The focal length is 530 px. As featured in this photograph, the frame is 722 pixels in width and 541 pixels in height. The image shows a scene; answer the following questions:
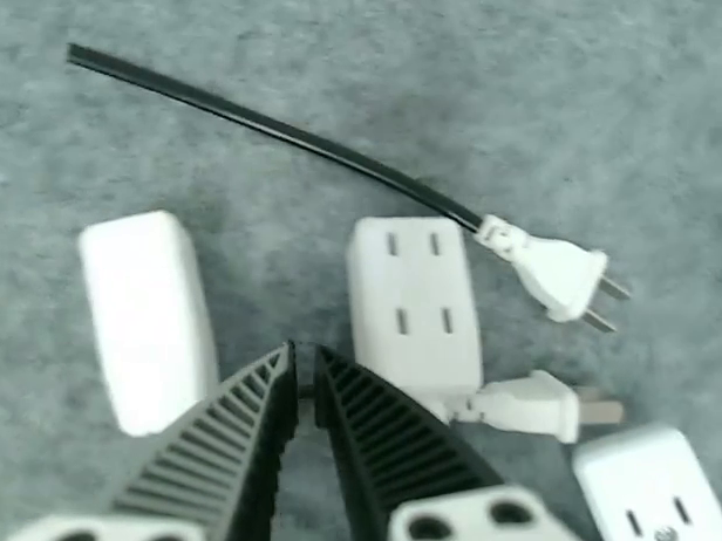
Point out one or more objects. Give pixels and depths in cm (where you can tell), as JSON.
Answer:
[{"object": "black cable", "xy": [557, 273]}, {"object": "white outlet block", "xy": [415, 302], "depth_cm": 13.7}, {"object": "plain white block", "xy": [138, 317], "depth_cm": 12.2}]

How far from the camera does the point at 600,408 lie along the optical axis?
163 millimetres

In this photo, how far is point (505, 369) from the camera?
169 mm

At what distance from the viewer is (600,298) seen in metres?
0.18

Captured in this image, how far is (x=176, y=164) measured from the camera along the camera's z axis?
155 millimetres

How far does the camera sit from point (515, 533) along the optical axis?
7.1 centimetres

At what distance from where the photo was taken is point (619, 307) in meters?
0.18

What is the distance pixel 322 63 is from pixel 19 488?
0.15m

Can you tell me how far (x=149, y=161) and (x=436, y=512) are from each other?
12.6 cm

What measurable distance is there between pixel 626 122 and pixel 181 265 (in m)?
0.17

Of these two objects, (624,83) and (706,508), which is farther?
(624,83)

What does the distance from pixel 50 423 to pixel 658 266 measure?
19.8cm

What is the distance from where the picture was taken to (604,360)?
0.585ft

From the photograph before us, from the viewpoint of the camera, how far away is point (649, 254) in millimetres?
191

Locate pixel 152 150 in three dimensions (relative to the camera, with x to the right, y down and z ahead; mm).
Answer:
(-61, -35, 155)

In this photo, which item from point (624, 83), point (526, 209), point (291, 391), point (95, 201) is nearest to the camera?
point (291, 391)

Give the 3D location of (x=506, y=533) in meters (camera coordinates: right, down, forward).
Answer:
(0.019, 0.035, 0.071)

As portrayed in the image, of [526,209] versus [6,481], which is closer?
[6,481]
